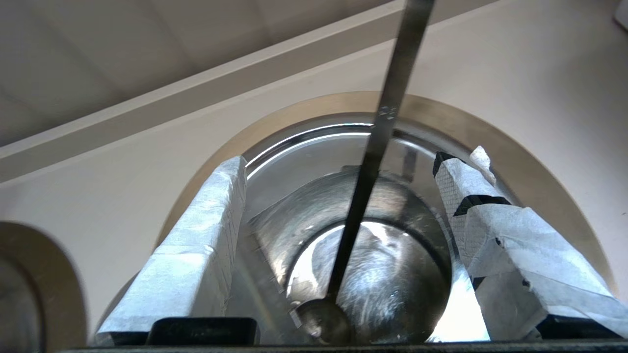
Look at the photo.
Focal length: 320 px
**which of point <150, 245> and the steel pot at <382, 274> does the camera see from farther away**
point <150, 245>

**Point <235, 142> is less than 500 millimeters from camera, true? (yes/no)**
Yes.

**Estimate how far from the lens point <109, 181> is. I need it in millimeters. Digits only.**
299

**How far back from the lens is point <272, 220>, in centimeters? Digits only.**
23.9

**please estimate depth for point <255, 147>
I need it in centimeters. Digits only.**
26.4

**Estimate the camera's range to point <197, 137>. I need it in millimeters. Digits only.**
298

